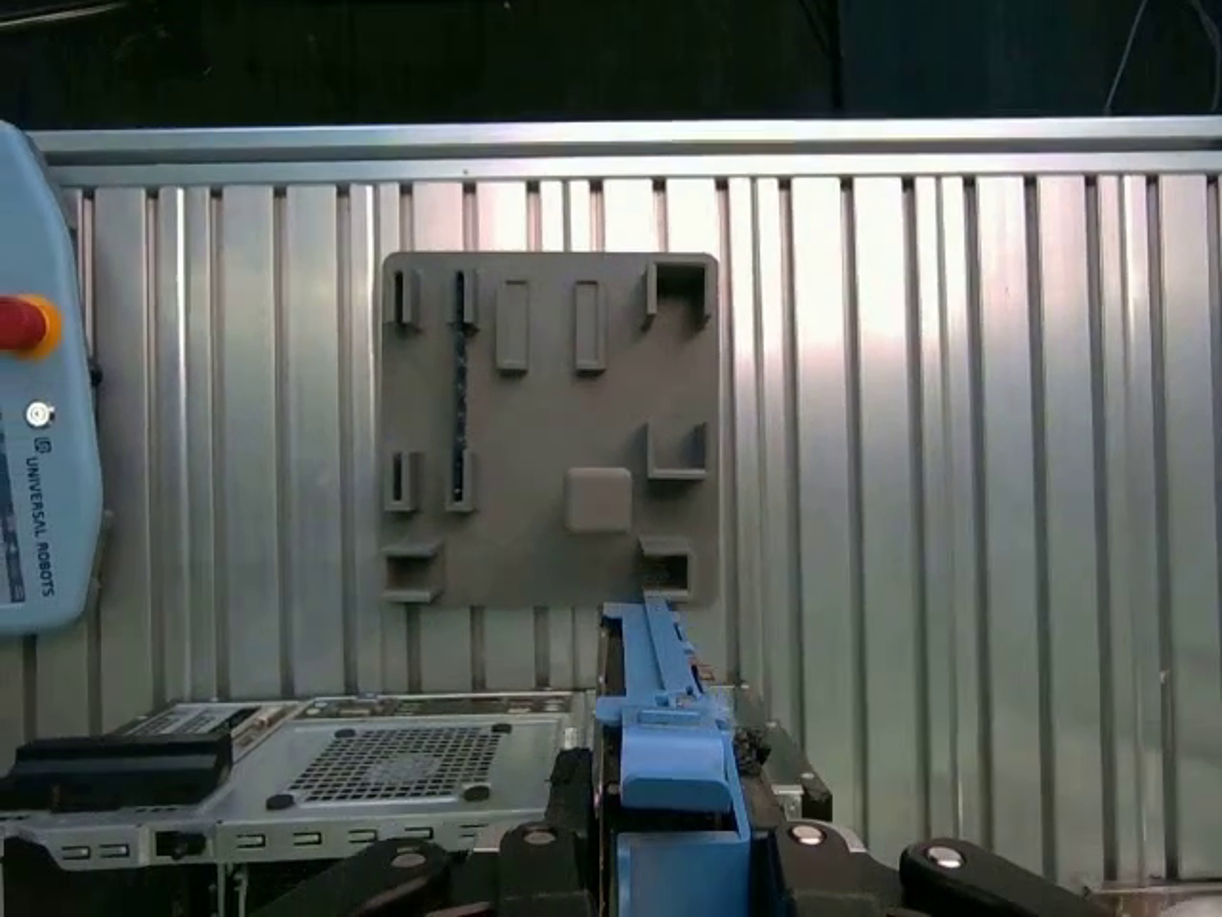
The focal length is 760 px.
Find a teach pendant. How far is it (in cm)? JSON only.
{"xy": [39, 383], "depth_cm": 42.3}
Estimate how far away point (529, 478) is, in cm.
46.1
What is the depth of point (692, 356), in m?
0.464
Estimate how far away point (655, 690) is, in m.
0.164
